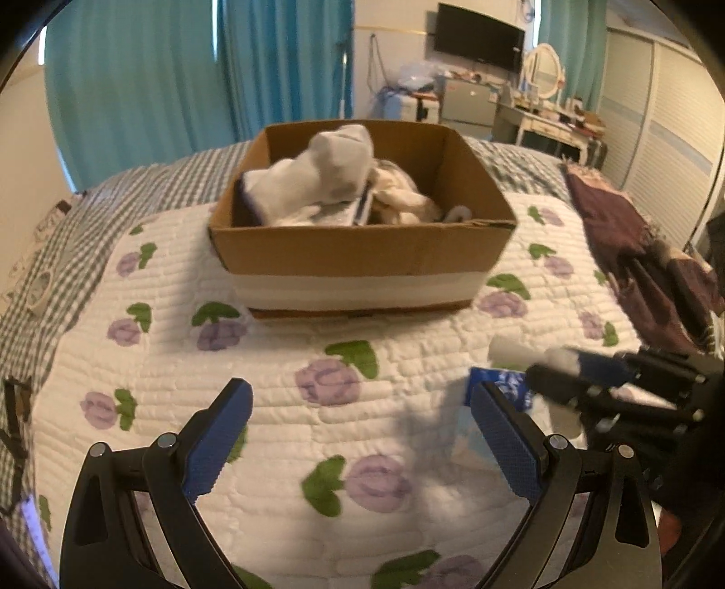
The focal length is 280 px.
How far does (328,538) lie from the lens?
132 mm

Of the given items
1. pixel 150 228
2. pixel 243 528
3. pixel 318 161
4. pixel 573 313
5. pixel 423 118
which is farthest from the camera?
pixel 423 118

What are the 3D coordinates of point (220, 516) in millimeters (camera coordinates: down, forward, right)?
(148, 136, -97)

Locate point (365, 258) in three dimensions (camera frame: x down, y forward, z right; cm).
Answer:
(-3.0, 17.8, 0.4)

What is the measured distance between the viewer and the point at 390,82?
4.963 ft

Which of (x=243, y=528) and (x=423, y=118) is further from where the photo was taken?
(x=423, y=118)

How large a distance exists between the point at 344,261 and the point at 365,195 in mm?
119

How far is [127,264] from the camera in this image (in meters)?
0.28

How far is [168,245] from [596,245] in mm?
610

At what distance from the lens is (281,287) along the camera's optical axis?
200 mm

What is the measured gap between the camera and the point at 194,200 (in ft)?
1.17

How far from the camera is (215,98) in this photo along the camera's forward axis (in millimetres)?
1264

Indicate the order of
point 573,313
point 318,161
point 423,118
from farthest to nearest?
point 423,118 > point 573,313 > point 318,161

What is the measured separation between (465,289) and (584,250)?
268mm

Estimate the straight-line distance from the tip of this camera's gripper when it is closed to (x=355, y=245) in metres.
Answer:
0.08

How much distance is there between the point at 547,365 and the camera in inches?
5.04

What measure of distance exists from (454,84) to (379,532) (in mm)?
1953

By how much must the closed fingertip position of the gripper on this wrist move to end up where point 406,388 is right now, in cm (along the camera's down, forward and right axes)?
(2.8, 7.4, 3.6)

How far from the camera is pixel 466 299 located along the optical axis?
9.35 inches

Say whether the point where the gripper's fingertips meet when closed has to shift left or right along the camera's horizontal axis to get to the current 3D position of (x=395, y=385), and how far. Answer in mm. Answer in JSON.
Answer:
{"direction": "right", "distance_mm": 27}

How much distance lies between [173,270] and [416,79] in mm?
1772

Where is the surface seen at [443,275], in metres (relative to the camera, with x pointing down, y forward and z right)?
(-0.022, 0.200, 0.062)

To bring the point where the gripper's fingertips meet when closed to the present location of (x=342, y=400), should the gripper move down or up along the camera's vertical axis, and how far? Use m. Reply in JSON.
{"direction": "down", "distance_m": 0.035}

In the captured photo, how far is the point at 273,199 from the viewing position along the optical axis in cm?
18.7

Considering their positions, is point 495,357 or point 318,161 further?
point 318,161

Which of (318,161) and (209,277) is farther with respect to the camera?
(209,277)

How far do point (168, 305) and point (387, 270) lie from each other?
0.783ft
